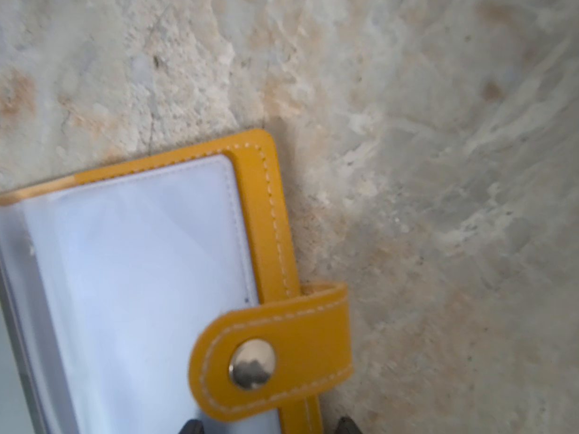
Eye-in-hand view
### Estimate how far from the lens the spot at column 179, row 223 is.
(1) 0.397m
(2) 0.086m
(3) 0.238m
(4) 0.143m
2

### What depth does the camera see the spot at column 411, row 68 at?
(1) 0.091m
(2) 0.042m
1

### What distance is the spot at column 110, row 242 from the camera at?
(1) 0.031m
(2) 0.051m
(3) 0.018m
(4) 0.086m
4

### How far does the spot at column 330, row 259 lie from the point of view of this shot?
(1) 0.048m
(2) 0.092m
2

### From the camera, how far is the spot at column 266, row 288?
(1) 0.034m
(2) 0.138m
(3) 0.054m
(4) 0.086m
4

### Camera-to-spot at column 418, row 169 range?
(1) 0.032m
(2) 0.091m
(3) 0.054m
(4) 0.152m
2

### Checking: how far is the spot at column 323, row 6 from my camera right now?
(1) 0.160m
(2) 0.091m
2

